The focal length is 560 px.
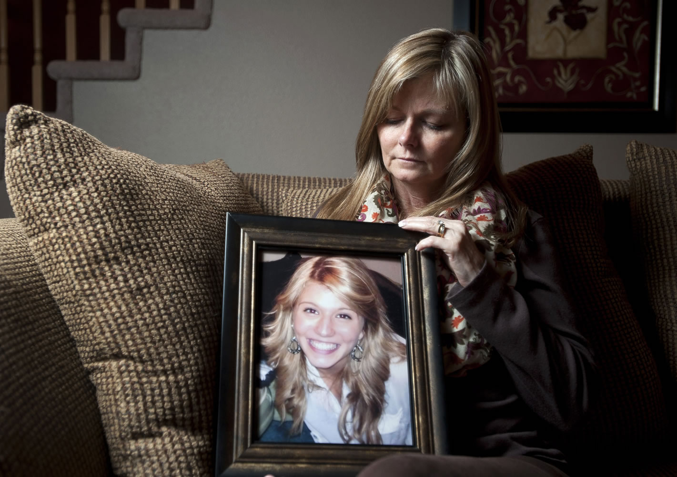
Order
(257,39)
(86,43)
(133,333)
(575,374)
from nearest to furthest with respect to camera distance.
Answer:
(133,333), (575,374), (257,39), (86,43)

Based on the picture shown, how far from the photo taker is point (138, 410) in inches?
33.7

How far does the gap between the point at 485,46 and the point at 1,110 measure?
6.19 ft

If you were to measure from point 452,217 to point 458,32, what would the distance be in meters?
0.41

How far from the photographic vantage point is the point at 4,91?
2.23 metres

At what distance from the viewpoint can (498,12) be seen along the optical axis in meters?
2.16

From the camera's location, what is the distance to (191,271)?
0.95 meters

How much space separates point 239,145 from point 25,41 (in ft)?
3.82

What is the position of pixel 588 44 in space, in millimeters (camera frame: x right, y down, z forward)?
(965, -751, 2184)

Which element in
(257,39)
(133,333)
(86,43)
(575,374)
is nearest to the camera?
(133,333)

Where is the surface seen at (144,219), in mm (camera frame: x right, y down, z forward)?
(-318, -32, 928)

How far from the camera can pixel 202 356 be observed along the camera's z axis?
91 centimetres

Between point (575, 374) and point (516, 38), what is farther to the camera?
point (516, 38)

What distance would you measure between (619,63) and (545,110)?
0.34 m

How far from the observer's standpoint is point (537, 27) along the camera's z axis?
2.18 meters

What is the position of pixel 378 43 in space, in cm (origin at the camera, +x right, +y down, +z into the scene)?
(15, -74, 214)

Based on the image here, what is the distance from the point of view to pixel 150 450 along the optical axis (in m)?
0.85

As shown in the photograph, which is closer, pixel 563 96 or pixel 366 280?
pixel 366 280

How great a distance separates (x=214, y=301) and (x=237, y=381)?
0.15 meters

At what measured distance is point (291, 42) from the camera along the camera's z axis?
213 cm

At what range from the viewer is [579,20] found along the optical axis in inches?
85.7

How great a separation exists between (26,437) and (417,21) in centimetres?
192
